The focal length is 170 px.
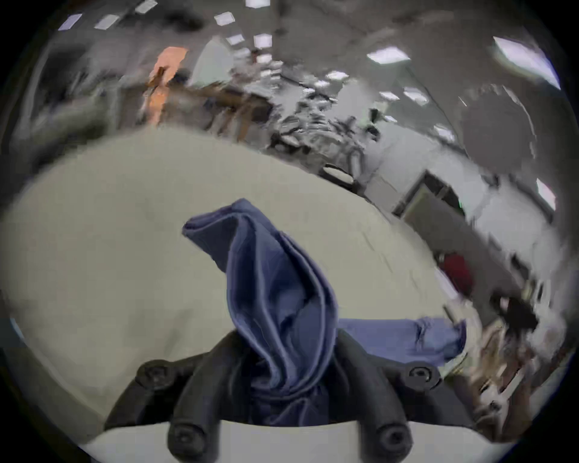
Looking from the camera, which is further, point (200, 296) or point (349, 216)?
point (349, 216)

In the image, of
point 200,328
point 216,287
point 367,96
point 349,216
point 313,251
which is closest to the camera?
point 200,328

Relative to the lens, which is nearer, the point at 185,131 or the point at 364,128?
the point at 185,131

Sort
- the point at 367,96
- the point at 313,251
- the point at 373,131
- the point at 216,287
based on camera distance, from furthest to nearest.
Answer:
1. the point at 367,96
2. the point at 373,131
3. the point at 313,251
4. the point at 216,287

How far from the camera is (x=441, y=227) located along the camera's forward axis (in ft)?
2.97

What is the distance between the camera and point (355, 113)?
4.51m

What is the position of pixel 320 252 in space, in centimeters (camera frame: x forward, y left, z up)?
(41.6, -7.6, -5.0)

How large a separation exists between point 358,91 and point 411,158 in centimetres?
374.1

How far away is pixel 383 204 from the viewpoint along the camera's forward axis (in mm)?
2845

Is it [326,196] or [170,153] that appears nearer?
[170,153]

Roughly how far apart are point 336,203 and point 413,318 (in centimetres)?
58.3

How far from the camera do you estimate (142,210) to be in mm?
271

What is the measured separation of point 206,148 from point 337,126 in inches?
89.25

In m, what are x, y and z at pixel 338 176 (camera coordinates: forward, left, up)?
(2.426, -0.728, 0.834)

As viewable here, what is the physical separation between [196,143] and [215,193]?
1.645ft

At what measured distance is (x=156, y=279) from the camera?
0.20 m

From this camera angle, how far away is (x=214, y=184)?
0.46 metres

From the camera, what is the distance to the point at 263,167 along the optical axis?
2.505ft

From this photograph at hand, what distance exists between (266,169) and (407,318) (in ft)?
2.54

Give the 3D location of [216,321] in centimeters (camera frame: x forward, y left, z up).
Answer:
(19.7, 9.9, -12.1)

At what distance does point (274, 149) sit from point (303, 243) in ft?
11.67

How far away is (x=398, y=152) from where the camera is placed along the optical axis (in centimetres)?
260.1

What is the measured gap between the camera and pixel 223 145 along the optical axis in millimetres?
811
